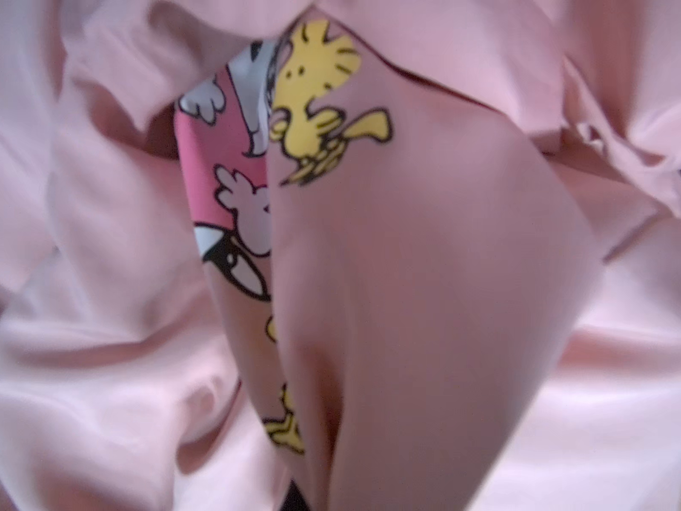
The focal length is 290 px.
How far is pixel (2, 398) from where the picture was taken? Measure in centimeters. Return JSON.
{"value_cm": 9.9}
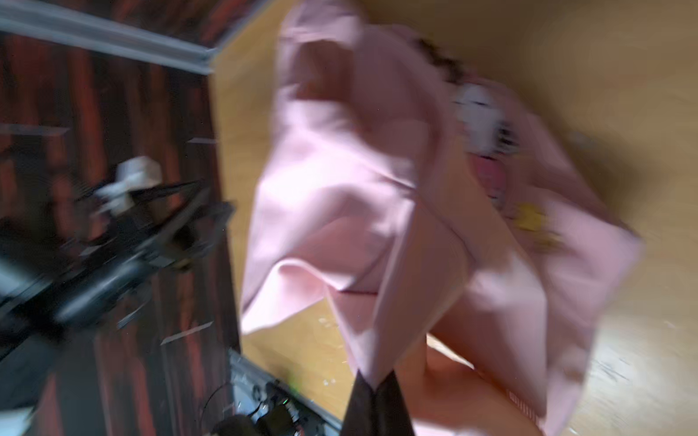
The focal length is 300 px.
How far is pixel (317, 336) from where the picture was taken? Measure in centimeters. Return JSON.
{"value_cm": 55.2}
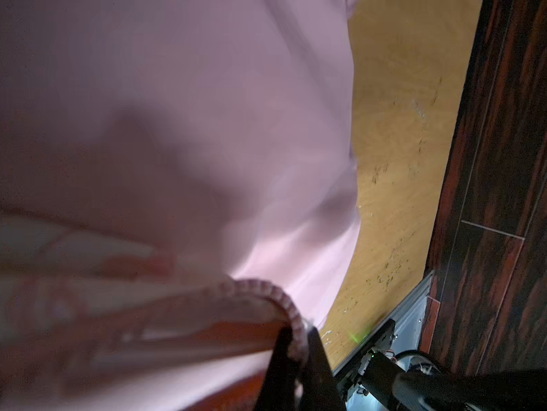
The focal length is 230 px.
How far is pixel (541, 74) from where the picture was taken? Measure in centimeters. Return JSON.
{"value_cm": 34.7}
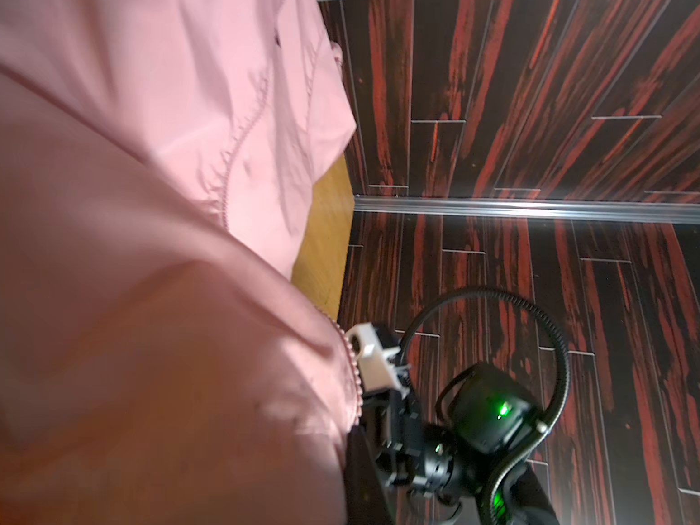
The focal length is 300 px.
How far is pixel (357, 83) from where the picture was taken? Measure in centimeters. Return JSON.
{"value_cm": 60.5}
